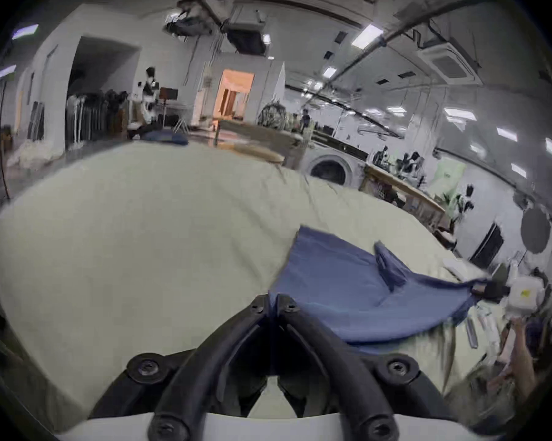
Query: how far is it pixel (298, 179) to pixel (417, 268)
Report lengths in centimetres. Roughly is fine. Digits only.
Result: 64
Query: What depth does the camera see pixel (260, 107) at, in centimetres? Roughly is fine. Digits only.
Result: 526
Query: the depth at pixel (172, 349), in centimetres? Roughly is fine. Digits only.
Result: 15
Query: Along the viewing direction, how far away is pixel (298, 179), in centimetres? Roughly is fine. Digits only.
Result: 82
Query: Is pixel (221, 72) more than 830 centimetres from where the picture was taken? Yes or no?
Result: No.
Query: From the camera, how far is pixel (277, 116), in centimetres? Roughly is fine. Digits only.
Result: 148
